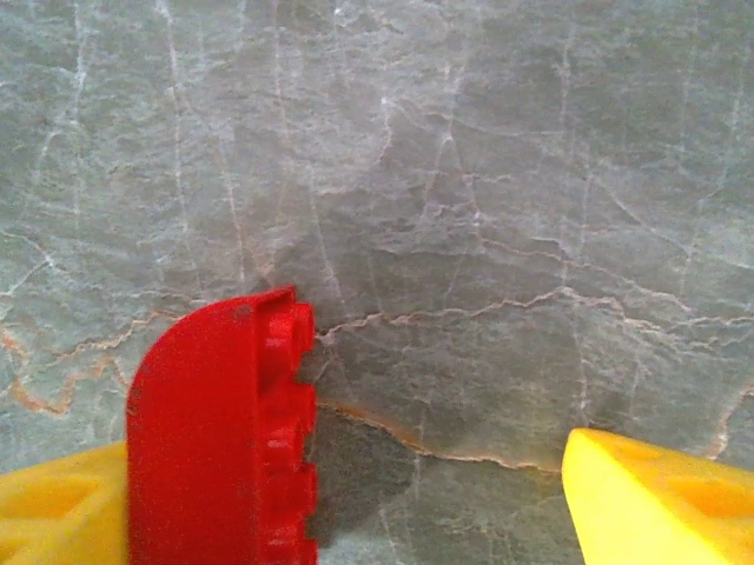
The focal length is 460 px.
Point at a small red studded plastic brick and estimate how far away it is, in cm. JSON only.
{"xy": [220, 418], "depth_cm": 6.3}
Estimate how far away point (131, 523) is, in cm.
6.7
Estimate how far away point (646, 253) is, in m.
0.091
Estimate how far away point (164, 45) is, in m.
0.095
